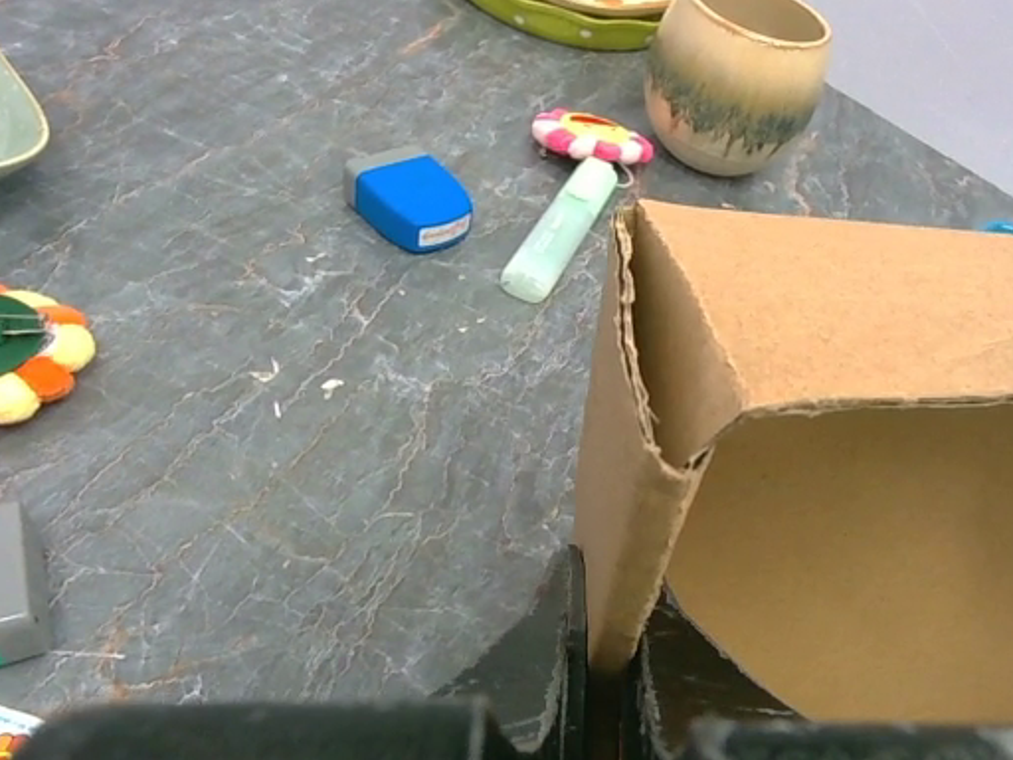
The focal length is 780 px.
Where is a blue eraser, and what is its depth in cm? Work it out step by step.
Location: (402, 190)
Endpoints: (366, 157), (455, 241)
Size in pixels = √((455 - 366)² + (241 - 157)²) = 122 px
Real size ≈ 5.6 cm
Depth = focal length · real size / size in pixels = 780 · 5.6 / 122 = 35.8 cm
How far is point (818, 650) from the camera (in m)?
0.194
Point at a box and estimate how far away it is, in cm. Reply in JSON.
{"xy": [920, 466], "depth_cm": 16.5}
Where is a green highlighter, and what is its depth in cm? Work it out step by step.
Location: (10, 586)
Endpoints: (12, 501), (12, 662)
Size in pixels = 662 - 501 = 161 px
Real size ≈ 4.5 cm
Depth = focal length · real size / size in pixels = 780 · 4.5 / 161 = 21.8 cm
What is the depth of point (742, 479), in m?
0.161
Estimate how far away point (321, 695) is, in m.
0.232
